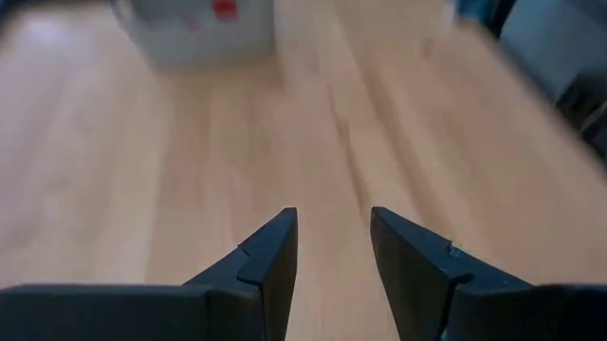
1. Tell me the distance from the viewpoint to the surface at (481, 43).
38.1 centimetres
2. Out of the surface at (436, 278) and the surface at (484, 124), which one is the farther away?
The surface at (484, 124)
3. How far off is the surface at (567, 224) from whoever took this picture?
24.3 centimetres
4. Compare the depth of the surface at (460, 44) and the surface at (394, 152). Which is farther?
The surface at (460, 44)
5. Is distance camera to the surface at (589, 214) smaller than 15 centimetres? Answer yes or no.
No
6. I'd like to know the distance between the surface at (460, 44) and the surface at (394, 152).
20.2 centimetres
